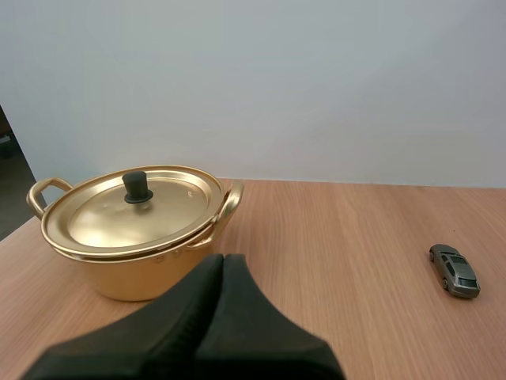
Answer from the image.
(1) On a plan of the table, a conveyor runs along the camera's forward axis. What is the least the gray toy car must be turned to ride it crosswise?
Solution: About 87°
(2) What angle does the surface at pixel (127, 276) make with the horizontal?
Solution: About 79°
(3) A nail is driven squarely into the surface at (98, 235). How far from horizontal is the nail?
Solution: About 81°
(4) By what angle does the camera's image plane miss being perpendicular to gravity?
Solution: About 61°
